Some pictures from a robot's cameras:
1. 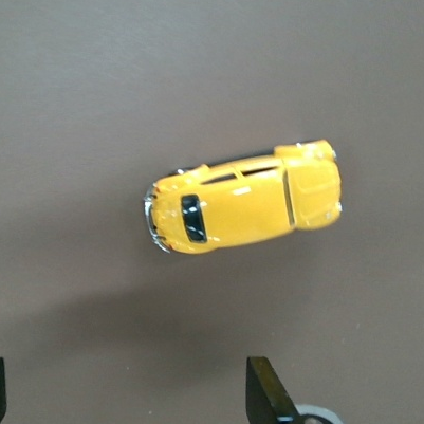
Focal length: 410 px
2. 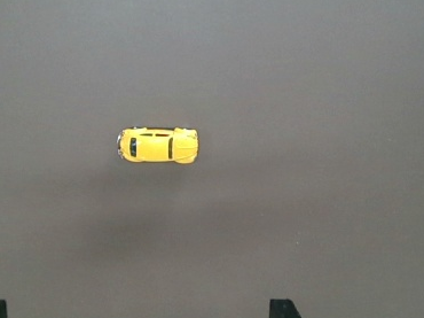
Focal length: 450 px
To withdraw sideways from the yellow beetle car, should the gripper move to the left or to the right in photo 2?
right
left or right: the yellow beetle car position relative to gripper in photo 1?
right
